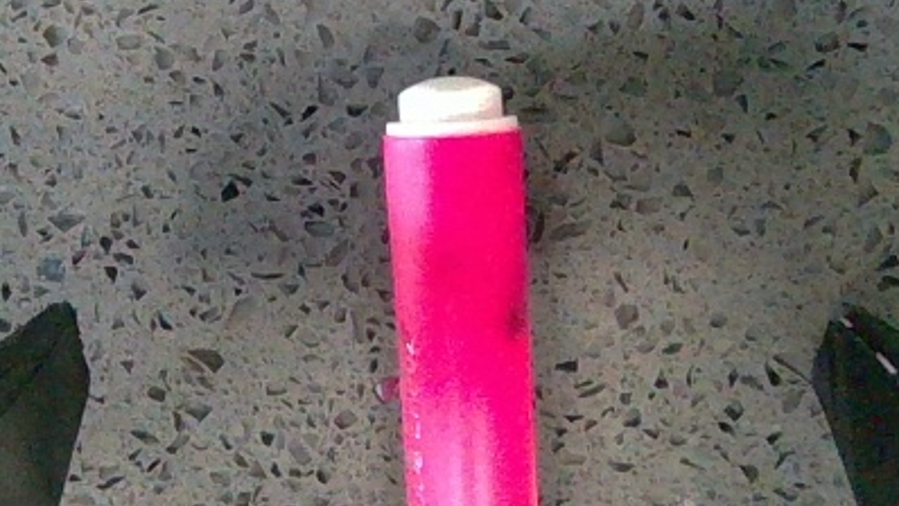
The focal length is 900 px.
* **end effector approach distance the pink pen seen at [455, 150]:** 6 millimetres
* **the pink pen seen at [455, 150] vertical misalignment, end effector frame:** up by 21 millimetres
